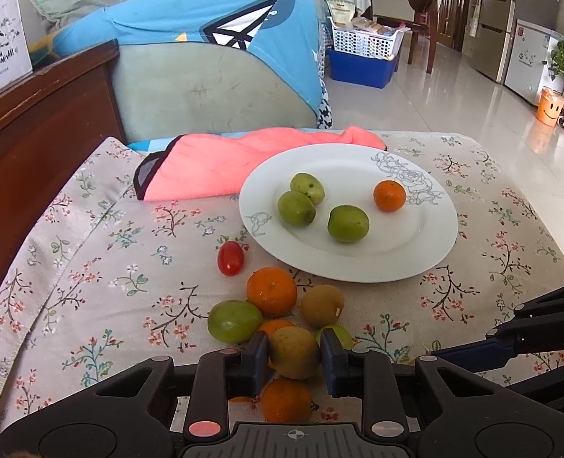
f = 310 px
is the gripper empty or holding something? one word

holding

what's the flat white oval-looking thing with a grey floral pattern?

a plate

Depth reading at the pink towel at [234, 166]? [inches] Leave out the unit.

13

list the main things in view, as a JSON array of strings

["plate", "orange fruits", "green fruits", "brown round fruits", "small red fruit", "pink cloth", "floral tablecloth", "blue blanket", "basket", "black gripper"]

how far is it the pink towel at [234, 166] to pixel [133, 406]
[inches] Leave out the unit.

11

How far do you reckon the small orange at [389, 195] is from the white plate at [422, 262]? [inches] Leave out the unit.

3

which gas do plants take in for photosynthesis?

carbon dioxide

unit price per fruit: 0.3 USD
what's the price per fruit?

Each fruit costs 0.3 USD.

